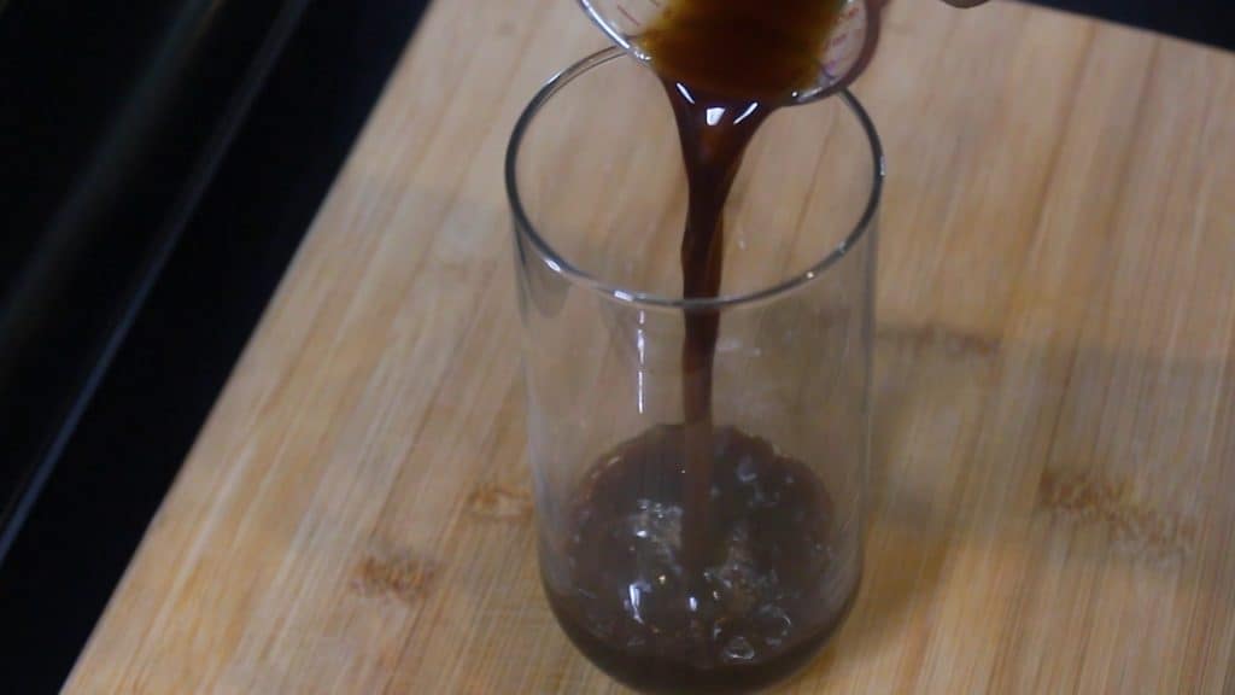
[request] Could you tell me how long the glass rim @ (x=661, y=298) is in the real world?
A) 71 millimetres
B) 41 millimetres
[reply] A)
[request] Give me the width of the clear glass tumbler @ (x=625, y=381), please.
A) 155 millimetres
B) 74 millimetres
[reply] B)
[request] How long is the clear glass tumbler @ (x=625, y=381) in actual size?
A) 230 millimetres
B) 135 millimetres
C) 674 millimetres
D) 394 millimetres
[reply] B)
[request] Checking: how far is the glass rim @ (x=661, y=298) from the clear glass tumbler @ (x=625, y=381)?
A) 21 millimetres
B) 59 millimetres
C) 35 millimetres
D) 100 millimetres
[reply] B)
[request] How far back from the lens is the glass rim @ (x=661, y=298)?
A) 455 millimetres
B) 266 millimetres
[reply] A)
